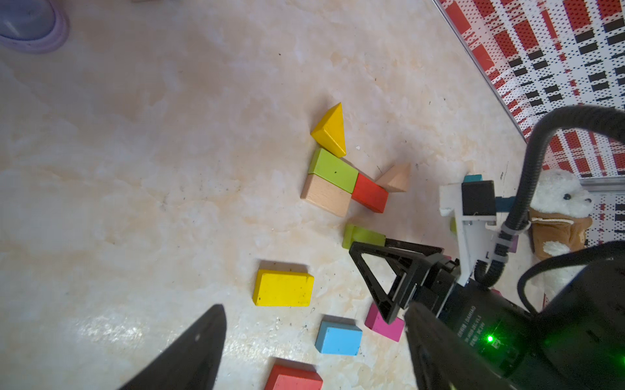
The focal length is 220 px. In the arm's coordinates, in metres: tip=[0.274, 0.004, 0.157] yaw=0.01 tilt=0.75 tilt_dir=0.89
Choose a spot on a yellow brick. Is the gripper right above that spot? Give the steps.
Yellow brick: at (283, 289)
Where the gripper would land: (242, 257)
Offset right in the picture ≈ 0.040 m
Offset up in the picture ≈ -0.031 m
Picture right, in the arm's axes = (cos(yaw), sin(yaw)) = (cos(0.01), sin(0.01)) = (1.000, 0.010)
Picture up, in the arm's axes = (-sin(yaw), cos(yaw)) = (-0.010, 1.000)
Move = offset right × picture right + offset up × picture up = 0.040 × (1.000, 0.010) + (-0.031) × (-0.010, 1.000) = (0.040, -0.031) m
New position = tip + move = (0.274, 0.004) + (0.040, -0.031) = (0.314, -0.027) m
Distance to move = √(0.040² + (-0.031)²) = 0.051 m
Lined up (within 0.02 m)? 0.051 ≥ 0.02, so no
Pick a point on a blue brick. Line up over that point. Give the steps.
Blue brick: at (339, 337)
Where the gripper would land: (242, 257)
Offset right in the picture ≈ 0.113 m
Offset up in the picture ≈ -0.098 m
Picture right, in the arm's axes = (cos(yaw), sin(yaw)) = (cos(0.01), sin(0.01)) = (1.000, 0.010)
Picture up, in the arm's axes = (-sin(yaw), cos(yaw)) = (-0.010, 1.000)
Move = offset right × picture right + offset up × picture up = 0.113 × (1.000, 0.010) + (-0.098) × (-0.010, 1.000) = (0.114, -0.097) m
New position = tip + move = (0.274, 0.004) + (0.114, -0.097) = (0.388, -0.093) m
Distance to move = √(0.114² + (-0.097)²) = 0.150 m
Lined up before the move (within 0.02 m)? 0.150 ≥ 0.02, so no
